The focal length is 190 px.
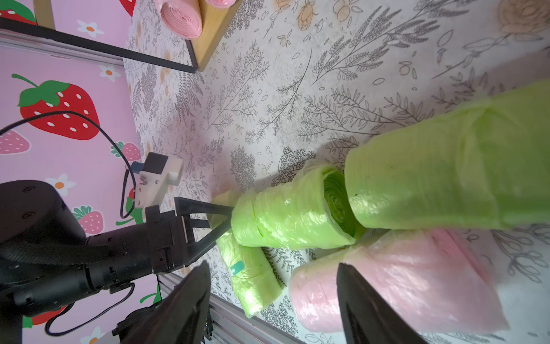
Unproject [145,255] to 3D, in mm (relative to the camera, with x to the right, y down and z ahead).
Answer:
(-131, 84, 199)

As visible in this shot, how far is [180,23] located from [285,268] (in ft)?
1.117

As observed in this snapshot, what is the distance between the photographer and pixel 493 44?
10.5 cm

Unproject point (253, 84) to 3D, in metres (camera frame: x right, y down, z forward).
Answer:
(-0.022, -0.098, 0.241)

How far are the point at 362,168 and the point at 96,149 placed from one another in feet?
2.727

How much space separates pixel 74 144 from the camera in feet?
2.000

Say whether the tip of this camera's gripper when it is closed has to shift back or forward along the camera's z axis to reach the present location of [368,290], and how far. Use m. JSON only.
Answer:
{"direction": "back", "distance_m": 0.021}

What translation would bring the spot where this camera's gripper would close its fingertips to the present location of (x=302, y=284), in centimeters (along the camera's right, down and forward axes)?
(2.7, 4.5, 7.5)

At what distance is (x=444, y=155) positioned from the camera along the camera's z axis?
9.0 centimetres

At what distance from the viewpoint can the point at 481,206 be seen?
3.23 inches

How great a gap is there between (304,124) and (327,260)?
0.392 feet

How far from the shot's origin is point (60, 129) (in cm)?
59.3

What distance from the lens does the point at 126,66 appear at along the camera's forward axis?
67.4 cm

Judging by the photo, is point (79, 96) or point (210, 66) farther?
point (79, 96)

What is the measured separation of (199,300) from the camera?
8.1 centimetres

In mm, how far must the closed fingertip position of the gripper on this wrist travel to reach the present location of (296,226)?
60

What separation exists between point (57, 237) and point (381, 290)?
24.6cm

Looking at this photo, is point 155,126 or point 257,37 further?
point 155,126

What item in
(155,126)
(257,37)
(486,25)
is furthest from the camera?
(155,126)

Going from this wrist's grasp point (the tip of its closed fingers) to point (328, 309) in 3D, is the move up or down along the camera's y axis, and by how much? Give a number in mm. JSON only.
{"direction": "down", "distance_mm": 50}

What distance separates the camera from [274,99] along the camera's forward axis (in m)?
0.220

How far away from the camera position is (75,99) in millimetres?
630

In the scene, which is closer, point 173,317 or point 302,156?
point 173,317

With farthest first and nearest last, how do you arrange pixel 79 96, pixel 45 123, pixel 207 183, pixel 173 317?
pixel 79 96 > pixel 45 123 > pixel 207 183 > pixel 173 317

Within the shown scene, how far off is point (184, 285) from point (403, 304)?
4.64 inches

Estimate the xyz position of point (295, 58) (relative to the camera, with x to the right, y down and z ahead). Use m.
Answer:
(0.025, -0.103, 0.194)

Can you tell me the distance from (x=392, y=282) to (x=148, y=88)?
0.638 metres
